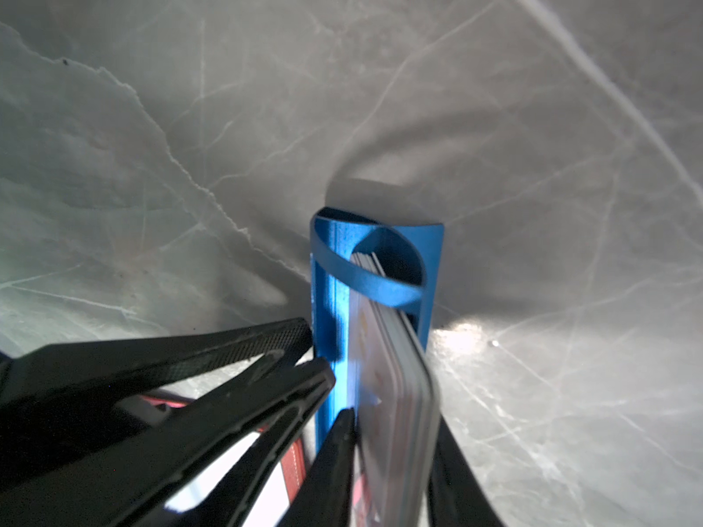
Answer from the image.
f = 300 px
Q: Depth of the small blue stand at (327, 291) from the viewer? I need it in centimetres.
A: ~10.5 centimetres
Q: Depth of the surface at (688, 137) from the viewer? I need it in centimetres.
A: ~6.7 centimetres
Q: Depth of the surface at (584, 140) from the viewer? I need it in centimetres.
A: ~7.6 centimetres
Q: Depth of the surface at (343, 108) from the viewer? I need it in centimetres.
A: ~9.5 centimetres
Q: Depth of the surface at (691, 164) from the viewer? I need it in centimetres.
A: ~6.9 centimetres
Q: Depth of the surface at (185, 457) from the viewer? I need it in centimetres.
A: ~8.4 centimetres
